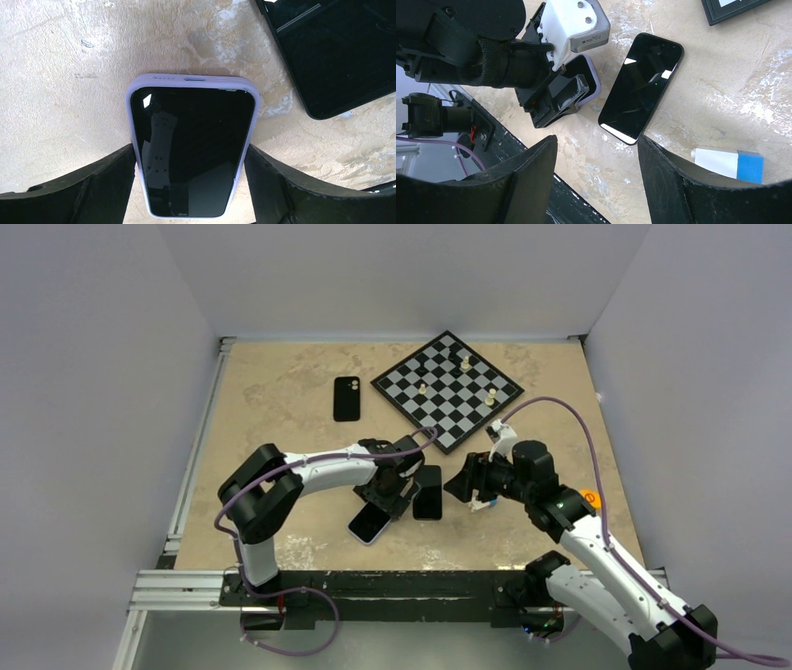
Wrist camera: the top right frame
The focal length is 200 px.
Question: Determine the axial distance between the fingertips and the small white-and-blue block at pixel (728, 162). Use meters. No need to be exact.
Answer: Approx. 0.02 meters.

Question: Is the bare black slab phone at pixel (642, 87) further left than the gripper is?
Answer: No.

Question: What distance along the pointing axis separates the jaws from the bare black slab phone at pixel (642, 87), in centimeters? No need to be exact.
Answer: The bare black slab phone at pixel (642, 87) is 13 centimeters ahead.

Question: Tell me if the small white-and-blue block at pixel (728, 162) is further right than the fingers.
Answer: Yes.

